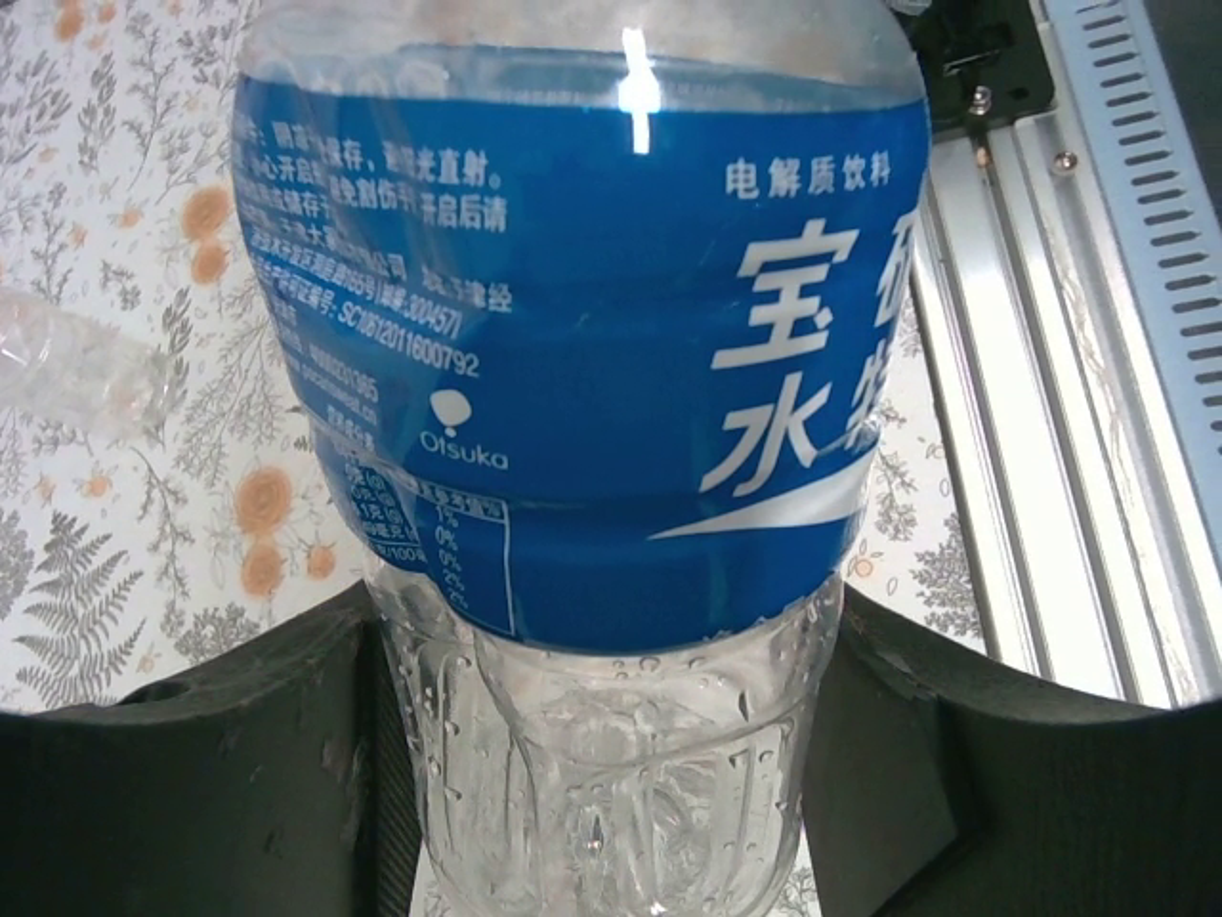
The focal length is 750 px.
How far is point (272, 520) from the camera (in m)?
0.434
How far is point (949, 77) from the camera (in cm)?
37.2
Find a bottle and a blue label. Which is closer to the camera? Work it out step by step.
Bottle: pixel (79, 373), depth ~ 50.4 cm
Blue label: pixel (587, 335), depth ~ 5.6 cm
Compare the depths: 5.6 < 50.4
Closer: blue label
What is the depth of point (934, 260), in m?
0.365
